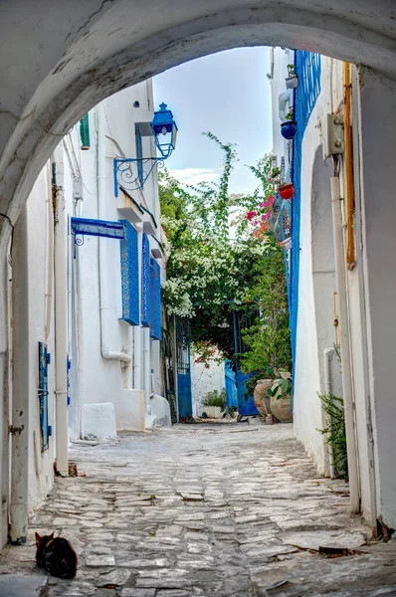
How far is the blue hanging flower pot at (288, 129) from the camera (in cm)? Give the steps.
Edge pixels: (288, 121), (288, 140)
True size ≈ 21.0 cm
Apparent size = 140 - 121 = 19 px
Focal length ≈ 800 px
Distance from the camera = focal length · true size / apparent size = 800 · 21.0 / 19 = 884.2 cm
